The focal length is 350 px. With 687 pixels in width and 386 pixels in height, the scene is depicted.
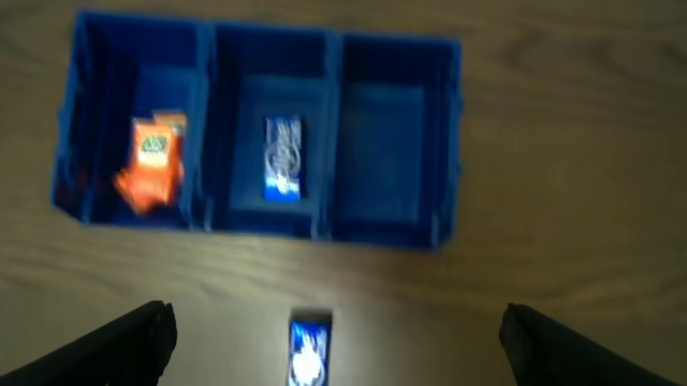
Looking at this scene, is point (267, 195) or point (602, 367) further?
point (267, 195)

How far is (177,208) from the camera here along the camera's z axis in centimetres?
30.7

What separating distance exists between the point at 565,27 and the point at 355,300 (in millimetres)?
359

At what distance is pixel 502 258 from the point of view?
34.1 cm

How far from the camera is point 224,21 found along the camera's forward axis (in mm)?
267

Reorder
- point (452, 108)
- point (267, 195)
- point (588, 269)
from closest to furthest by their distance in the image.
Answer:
point (452, 108)
point (267, 195)
point (588, 269)

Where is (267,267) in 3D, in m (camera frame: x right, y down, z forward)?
(-0.069, 0.067, 0.331)

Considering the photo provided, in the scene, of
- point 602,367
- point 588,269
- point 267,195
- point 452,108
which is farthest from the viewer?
point 588,269

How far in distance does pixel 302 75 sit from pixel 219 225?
162 mm

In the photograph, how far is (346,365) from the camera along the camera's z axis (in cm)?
32.4

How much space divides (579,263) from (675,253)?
100 millimetres

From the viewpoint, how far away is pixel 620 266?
1.133 ft

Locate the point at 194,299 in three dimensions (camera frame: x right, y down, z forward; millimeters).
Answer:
(-136, 96, 324)

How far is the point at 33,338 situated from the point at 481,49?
510mm

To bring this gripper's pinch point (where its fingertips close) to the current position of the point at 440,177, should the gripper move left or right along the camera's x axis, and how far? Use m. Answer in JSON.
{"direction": "right", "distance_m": 0.079}

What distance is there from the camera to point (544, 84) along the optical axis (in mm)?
362

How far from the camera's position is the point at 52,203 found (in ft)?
0.811

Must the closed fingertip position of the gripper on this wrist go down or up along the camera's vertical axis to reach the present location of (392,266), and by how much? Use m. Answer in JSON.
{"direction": "down", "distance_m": 0.036}

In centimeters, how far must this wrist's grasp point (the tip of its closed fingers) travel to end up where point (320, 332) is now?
22.2

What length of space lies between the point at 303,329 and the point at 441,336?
13.2 cm

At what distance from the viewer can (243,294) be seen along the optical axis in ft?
1.072

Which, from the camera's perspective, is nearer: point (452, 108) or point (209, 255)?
point (452, 108)

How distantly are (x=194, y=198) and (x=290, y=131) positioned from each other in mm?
102

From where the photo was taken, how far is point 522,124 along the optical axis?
0.356m

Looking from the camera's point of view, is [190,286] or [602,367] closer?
[602,367]

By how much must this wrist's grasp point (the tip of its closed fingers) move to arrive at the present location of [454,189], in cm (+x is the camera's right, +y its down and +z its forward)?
(8.4, -3.6, 16.3)

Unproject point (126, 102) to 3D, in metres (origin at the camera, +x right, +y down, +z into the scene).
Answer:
(-0.195, -0.085, 0.316)
